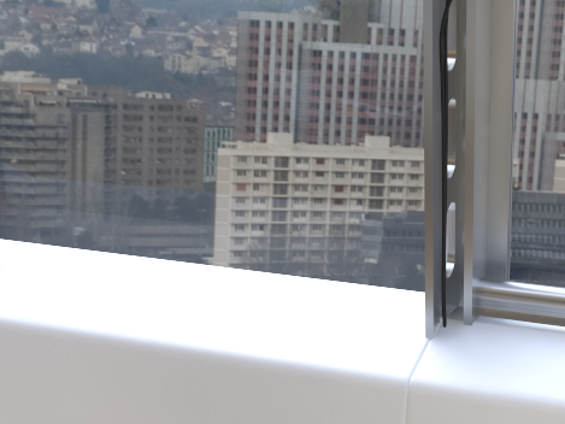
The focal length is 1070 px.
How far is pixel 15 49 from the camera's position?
3.42m

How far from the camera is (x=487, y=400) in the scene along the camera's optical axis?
8.59ft

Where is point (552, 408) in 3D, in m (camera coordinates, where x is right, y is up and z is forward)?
(0.66, -0.48, 2.56)

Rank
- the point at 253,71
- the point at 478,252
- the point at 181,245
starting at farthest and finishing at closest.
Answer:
the point at 181,245 > the point at 253,71 > the point at 478,252

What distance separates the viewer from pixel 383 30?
292 centimetres

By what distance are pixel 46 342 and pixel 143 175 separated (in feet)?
2.07

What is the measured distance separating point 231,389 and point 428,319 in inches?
22.1

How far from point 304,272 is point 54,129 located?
921mm

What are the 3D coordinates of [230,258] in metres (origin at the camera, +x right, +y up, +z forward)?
(-0.16, -0.15, 3.42)

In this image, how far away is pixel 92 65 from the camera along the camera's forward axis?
3334 millimetres

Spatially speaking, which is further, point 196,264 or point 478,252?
point 196,264

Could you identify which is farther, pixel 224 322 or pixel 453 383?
pixel 224 322

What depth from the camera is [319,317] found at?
3.01 meters

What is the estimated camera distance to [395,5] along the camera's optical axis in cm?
288

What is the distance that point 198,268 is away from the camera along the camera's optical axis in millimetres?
3481

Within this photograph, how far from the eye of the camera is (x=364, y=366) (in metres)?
2.77

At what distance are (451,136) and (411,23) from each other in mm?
323

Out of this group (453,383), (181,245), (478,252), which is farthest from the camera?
(181,245)

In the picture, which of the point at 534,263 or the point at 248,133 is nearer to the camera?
the point at 534,263

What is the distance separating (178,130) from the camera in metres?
3.30

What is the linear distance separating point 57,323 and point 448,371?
3.74 feet

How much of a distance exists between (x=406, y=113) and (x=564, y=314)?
27.9 inches

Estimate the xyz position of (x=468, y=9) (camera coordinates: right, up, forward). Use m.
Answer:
(0.45, 0.49, 2.57)
